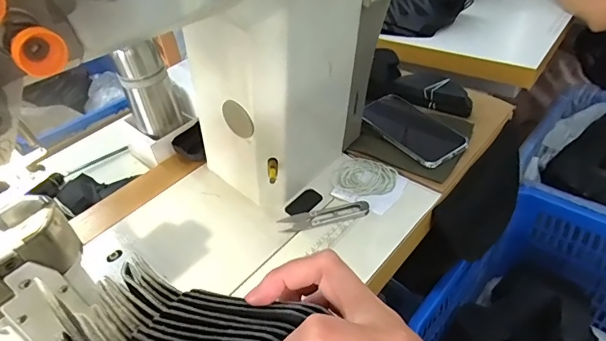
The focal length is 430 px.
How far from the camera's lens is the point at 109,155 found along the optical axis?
68.7 cm

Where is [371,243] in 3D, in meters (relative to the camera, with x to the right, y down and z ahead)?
(0.084, 0.090, 0.524)

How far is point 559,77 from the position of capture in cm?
115.7

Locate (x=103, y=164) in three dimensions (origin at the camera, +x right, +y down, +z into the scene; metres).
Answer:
(-0.315, -0.009, 0.673)

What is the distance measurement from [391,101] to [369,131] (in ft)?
0.253

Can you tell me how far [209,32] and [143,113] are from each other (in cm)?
24.1

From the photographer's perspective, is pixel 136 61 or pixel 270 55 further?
pixel 136 61

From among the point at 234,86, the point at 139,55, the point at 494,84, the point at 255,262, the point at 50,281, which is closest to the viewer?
the point at 50,281

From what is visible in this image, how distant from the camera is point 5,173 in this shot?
324mm

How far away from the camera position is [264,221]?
548 mm

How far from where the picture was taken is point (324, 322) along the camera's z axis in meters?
0.202

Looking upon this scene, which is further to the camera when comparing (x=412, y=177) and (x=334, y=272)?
(x=412, y=177)

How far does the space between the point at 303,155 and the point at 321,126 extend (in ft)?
0.154

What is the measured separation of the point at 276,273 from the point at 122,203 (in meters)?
0.406

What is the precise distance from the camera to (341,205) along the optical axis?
1.838ft

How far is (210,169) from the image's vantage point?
1.990ft

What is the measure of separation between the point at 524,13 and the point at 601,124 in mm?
365

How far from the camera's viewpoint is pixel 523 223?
2.715 feet

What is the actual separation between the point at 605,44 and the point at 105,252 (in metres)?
1.223

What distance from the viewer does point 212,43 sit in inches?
16.79

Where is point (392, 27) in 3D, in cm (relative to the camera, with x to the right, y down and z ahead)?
(19.5, -31.1, 92.7)

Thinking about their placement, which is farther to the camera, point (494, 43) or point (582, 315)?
point (494, 43)

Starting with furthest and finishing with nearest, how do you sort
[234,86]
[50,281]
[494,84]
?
[494,84]
[234,86]
[50,281]
